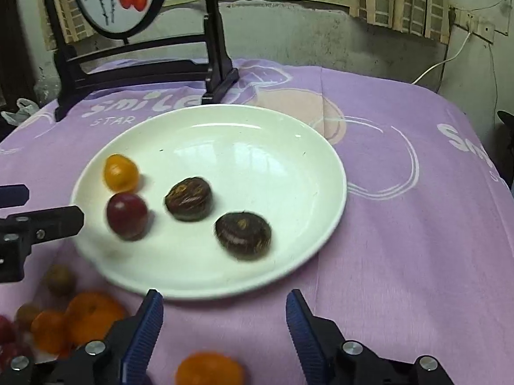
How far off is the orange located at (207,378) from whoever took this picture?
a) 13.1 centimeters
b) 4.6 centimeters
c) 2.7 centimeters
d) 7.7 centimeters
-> a) 13.1 centimeters
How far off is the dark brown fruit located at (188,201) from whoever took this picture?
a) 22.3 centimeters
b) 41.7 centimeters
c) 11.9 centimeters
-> a) 22.3 centimeters
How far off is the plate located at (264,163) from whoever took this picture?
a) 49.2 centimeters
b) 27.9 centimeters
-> b) 27.9 centimeters
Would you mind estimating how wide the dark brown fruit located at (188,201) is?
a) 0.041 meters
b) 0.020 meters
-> a) 0.041 meters
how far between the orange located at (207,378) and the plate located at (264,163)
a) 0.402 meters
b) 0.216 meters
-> b) 0.216 meters
